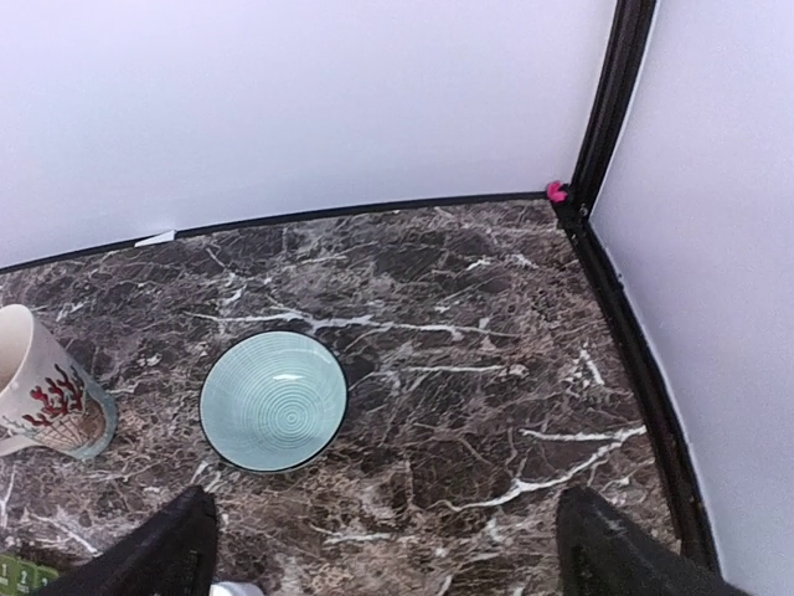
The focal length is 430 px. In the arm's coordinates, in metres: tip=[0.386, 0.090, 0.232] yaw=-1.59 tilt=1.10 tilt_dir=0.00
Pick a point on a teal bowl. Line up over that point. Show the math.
Teal bowl: pixel (274, 394)
Going straight down, the gripper lands at: (396, 557)
Error right in the image ≈ -0.096 m
Error up in the image ≈ 0.123 m
Image right, in the arm's axes = (cos(yaw), sin(yaw)) = (cos(-1.59), sin(-1.59)) = (-0.019, -1.000)
Image up, in the arm's axes = (-sin(yaw), cos(yaw)) = (1.000, -0.019)
Move = error right × image right + error up × image up = -0.096 × (-0.019, -1.000) + 0.123 × (1.000, -0.019) = (0.125, 0.094) m
Goal = tip + move = (0.386, 0.090) + (0.125, 0.094) = (0.511, 0.184) m
Length of the move = √(0.125² + 0.094²) = 0.156 m
Lined up before moving (within 0.02 m)? 0.156 ≥ 0.02, so no
